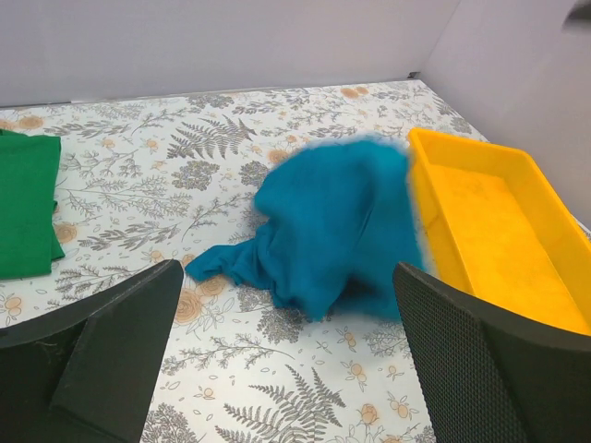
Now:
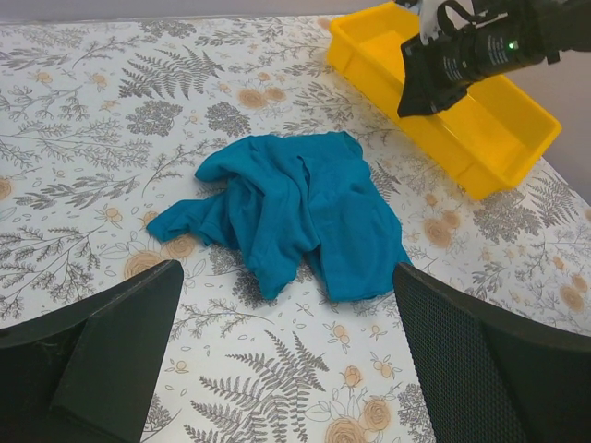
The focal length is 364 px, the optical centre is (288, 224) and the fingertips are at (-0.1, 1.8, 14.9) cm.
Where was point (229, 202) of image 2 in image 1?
[258, 246]
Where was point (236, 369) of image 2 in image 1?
[258, 399]
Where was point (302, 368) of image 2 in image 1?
[320, 403]
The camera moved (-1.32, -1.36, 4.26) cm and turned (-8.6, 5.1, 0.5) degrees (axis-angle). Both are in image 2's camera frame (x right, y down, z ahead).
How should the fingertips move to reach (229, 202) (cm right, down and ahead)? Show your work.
In image 1: (258, 246)
Lens distortion: small
With the camera's turn undone = (258, 246) rotated by (8.6, -5.1, -0.5) degrees = (225, 192)
Disparity in y = 192 - 202 = -10 px
Pixels from centre = 192 - 224 = -32 px
Depth = (focal length · move down - pixels from centre · move ahead) / disparity = (364 · (-1.36) - (-32) · 4.26) / (-10) = (-495.04 - (-136.32)) / (-10) = -358.72 / (-10) = 35.9 cm
Right of the camera = (x - centre x) · depth / focal length = (229 - 288) · 35.9 / 364 = -5.8 cm
Down from the camera = (y - centre y) · depth / focal length = (202 - 224) · 35.9 / 364 = -2.2 cm
Offset = (right, down, depth) - fingertips = (-5.8, -2.2, 35.9) - (-0.1, 1.8, 14.9) = (-5.7, -4.0, 21.0) cm
Would closing now pinch that exact spot? no
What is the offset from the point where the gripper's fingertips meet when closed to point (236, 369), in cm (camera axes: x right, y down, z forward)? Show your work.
In image 1: (258, 399)
Lens distortion: small
With the camera's turn undone = (258, 399) rotated by (8.6, -5.1, -0.5) degrees = (229, 338)
Disparity in y = 338 - 369 = -31 px
Pixels from centre = 338 - 224 = 114 px
Depth = (focal length · move down - pixels from centre · move ahead) / disparity = (364 · (-1.36) - 114 · 4.26) / (-31) = (-495.04 - 485.64) / (-31) = -980.68 / (-31) = 31.6 cm
Right of the camera = (x - centre x) · depth / focal length = (236 - 288) · 31.6 / 364 = -4.5 cm
Down from the camera = (y - centre y) · depth / focal length = (369 - 224) · 31.6 / 364 = 12.6 cm
Offset = (right, down, depth) - fingertips = (-4.5, 12.6, 31.6) - (-0.1, 1.8, 14.9) = (-4.4, 10.8, 16.7) cm
Would closing now pinch that exact spot? no
